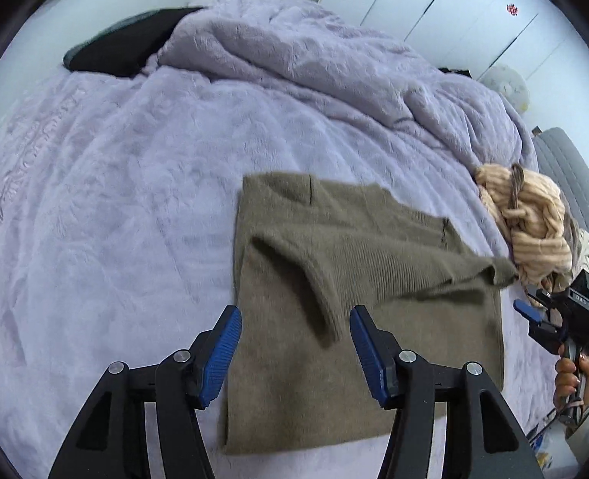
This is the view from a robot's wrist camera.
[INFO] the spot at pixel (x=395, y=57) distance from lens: 0.59 m
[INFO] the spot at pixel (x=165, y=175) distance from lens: 0.21 m
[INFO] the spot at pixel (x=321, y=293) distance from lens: 0.17 m
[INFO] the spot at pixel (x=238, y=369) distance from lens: 0.15 m
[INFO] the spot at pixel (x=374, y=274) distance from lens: 0.21 m
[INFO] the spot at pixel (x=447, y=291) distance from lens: 0.25 m
